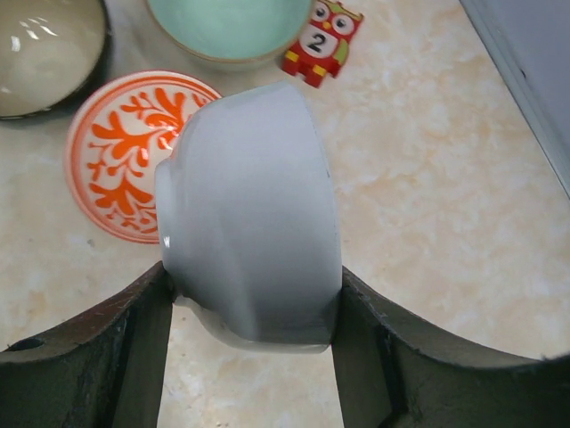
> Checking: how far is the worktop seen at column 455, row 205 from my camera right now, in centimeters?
32.8 cm.
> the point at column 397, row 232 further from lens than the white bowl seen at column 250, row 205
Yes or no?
Yes.
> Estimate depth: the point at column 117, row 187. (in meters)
0.267 m.
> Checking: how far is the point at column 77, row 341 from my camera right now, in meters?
0.072 m.
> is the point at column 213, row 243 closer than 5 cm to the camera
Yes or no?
No.
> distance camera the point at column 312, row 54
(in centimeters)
31.2 cm.
